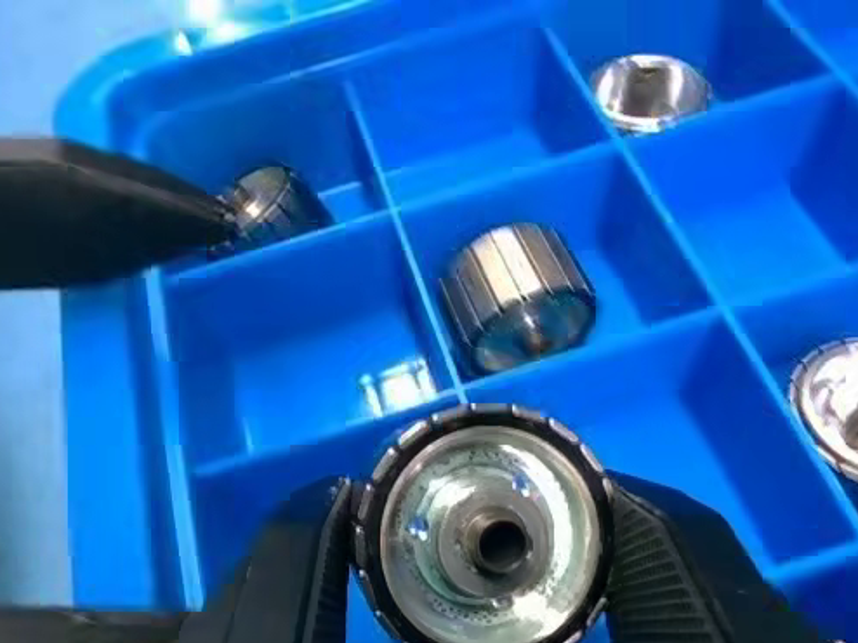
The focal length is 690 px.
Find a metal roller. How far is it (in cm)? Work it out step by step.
Location: (518, 294)
Opposite edges: (453, 321), (580, 269)
Size in the image = sqrt((580 - 453)^2 + (321 - 269)^2) = 137 px
True size ≈ 3.0 cm
Distance = focal length * true size / size in the image = 690 * 3.0 / 137 = 15.1 cm
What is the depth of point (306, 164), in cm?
18.7
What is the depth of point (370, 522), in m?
0.09
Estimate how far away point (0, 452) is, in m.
0.19
